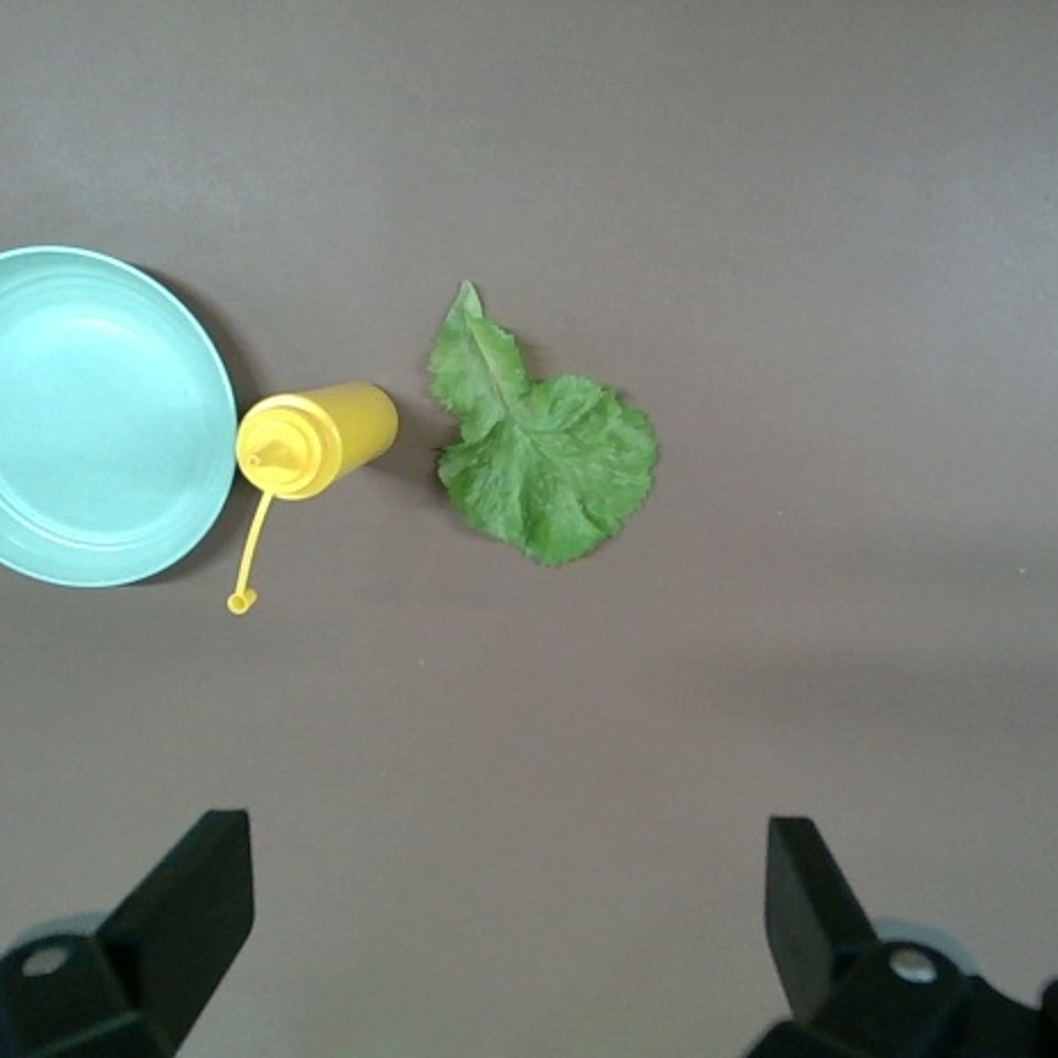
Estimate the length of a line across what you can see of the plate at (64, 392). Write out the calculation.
True span ≈ 19.7 cm
Edges: (68, 249), (68, 583)
Span in pixels = 583 − 249 = 334 px
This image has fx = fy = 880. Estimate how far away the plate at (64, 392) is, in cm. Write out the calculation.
Distance = focal length × true span / span in pixels = 880 × 19.7 / 334 = 51.9 cm
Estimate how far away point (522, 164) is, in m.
0.497
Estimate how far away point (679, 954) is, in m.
0.603
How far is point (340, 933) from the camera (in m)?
0.607
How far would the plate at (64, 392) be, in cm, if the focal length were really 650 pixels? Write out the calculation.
Distance = focal length × true span / span in pixels = 650 × 19.7 / 334 = 38.3 cm
